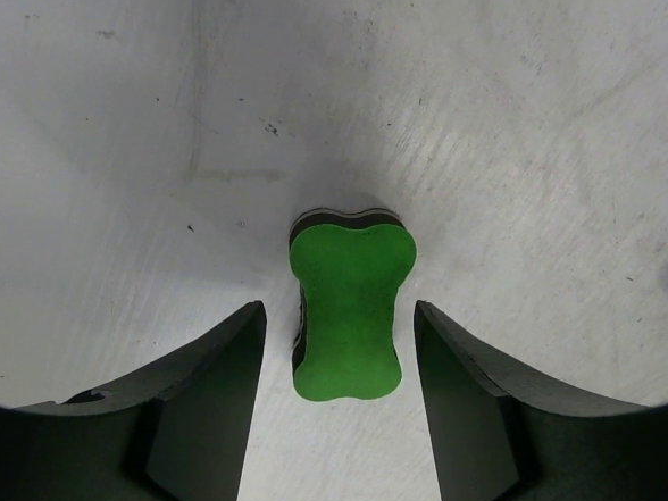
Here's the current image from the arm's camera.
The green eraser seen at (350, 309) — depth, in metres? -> 0.146 metres
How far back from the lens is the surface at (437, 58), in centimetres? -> 13.0 centimetres
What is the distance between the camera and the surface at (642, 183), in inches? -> 6.1 inches
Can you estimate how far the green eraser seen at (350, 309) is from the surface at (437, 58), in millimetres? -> 81 millimetres
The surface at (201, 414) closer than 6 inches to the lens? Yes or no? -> yes
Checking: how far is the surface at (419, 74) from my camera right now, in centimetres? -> 13.2 centimetres
